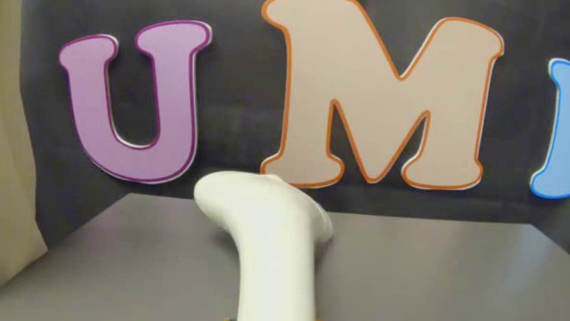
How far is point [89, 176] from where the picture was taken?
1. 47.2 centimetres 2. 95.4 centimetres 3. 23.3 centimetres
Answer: 1
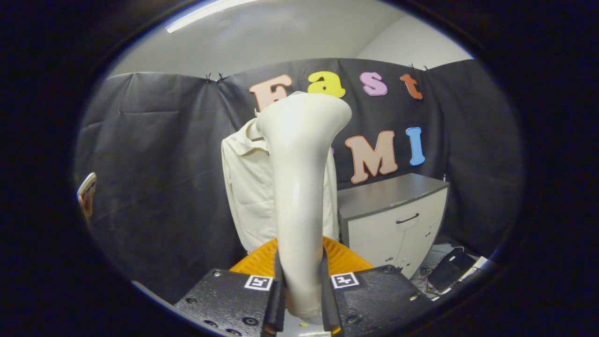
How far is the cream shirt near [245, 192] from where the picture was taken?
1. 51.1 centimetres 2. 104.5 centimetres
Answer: 1
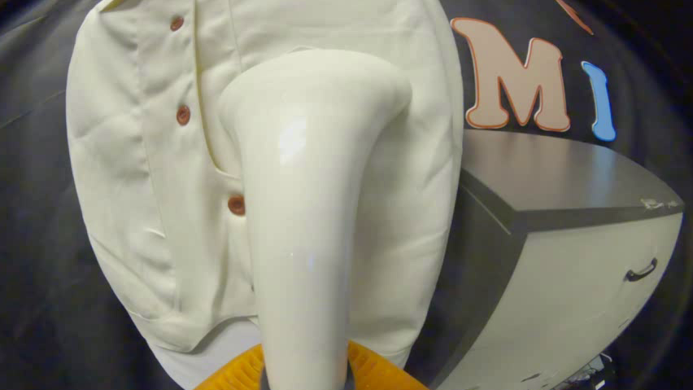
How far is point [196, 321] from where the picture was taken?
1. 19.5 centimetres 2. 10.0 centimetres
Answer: 1
